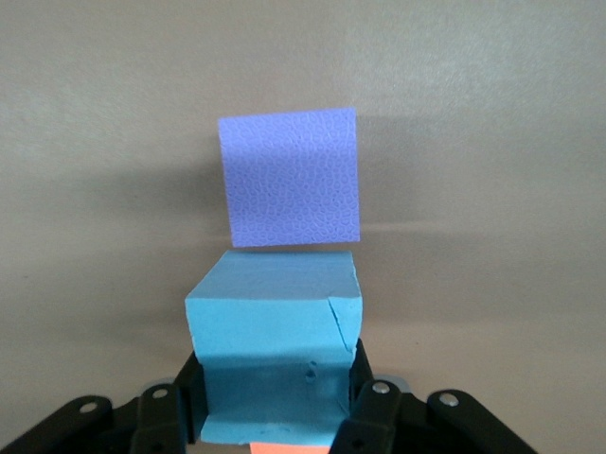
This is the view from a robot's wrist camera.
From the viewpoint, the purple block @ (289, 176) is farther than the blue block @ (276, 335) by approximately 3 cm.
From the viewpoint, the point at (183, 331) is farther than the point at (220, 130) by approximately 10 cm.
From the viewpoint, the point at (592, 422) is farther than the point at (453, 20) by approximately 6 cm.
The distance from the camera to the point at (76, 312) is 25 cm.
